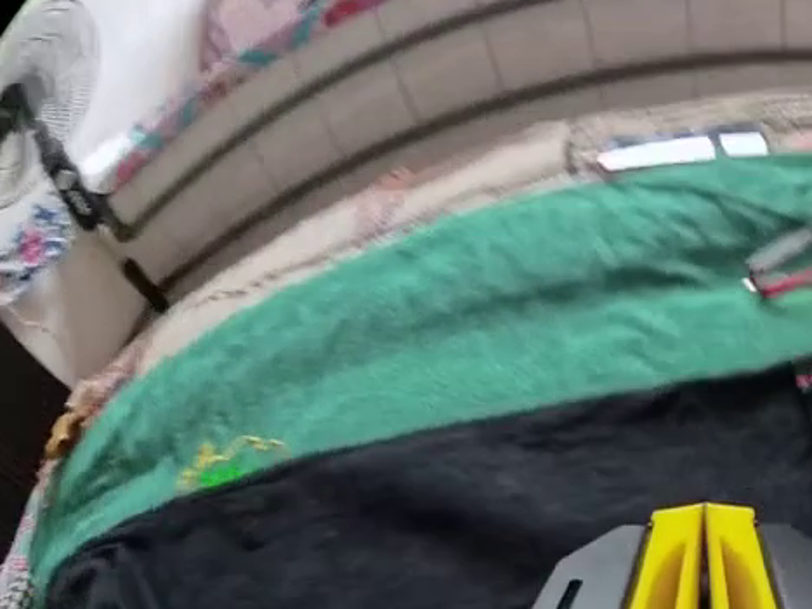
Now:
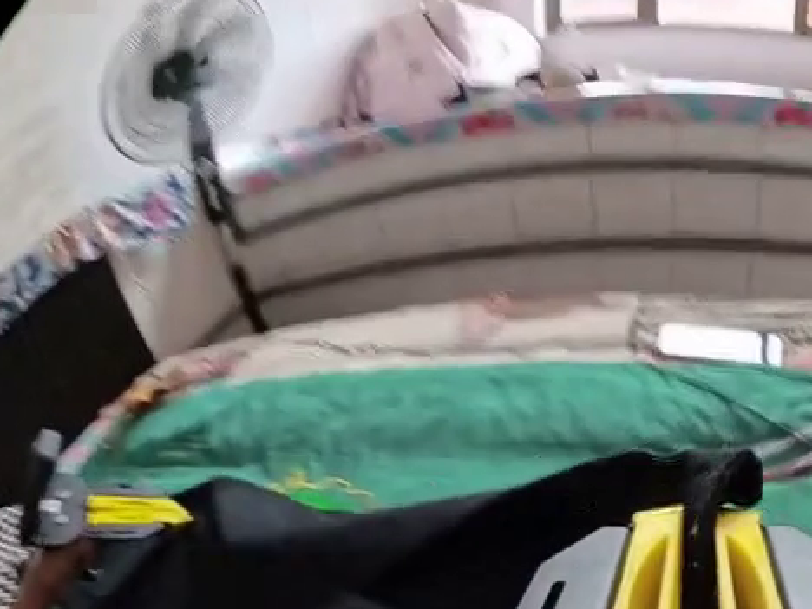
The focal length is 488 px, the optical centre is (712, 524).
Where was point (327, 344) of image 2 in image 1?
[223, 294]
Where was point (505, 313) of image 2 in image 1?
[409, 184]
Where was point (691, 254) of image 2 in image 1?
[621, 86]
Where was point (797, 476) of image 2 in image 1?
out of view
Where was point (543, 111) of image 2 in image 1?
out of view
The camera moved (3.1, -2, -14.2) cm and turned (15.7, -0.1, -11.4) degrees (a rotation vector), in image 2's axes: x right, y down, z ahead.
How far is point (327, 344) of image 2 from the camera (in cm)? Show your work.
In image 1: (223, 294)
Lens distortion: too large to triangulate
Depth ≈ 71.5 cm
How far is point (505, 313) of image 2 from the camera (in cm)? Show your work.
In image 1: (409, 184)
Lens distortion: too large to triangulate
Depth ≈ 75.8 cm
